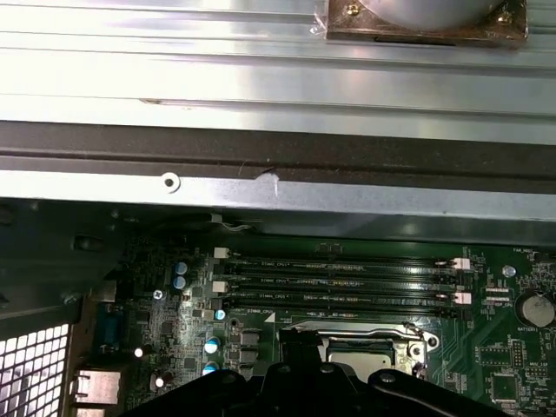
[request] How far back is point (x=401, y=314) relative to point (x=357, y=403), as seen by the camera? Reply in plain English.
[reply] 129 mm behind.
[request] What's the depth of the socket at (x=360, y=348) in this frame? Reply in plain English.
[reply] Roughly 211 mm.
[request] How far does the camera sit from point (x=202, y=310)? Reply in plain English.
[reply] The camera is 220 mm from point (x=202, y=310).
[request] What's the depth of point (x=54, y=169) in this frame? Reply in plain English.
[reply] Its depth is about 81 mm.
